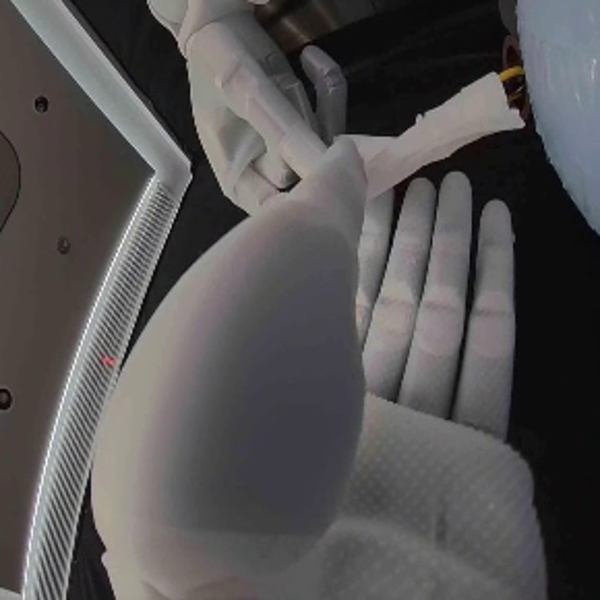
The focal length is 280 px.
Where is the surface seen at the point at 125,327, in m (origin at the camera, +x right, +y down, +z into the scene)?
(-0.864, 0.134, 1.234)

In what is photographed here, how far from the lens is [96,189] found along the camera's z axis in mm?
1122

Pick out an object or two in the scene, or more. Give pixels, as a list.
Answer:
- strip (443, 133)

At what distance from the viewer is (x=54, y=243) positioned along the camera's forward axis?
0.979 meters

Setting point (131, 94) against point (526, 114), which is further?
point (131, 94)

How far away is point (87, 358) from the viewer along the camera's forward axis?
1096mm

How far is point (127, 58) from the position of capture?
1.096m

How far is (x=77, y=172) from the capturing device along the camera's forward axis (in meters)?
1.043

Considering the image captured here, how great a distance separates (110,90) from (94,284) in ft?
2.814

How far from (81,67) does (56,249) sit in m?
0.809

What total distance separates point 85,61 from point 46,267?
3.008ft

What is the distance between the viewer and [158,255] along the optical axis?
1.376m

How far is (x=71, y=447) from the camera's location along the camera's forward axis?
39.59 inches

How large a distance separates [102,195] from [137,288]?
0.427 meters

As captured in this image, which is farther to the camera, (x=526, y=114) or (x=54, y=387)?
(x=54, y=387)

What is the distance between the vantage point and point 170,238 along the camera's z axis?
4.574 feet

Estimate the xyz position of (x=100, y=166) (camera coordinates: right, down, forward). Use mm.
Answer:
(-1022, -515, 1132)
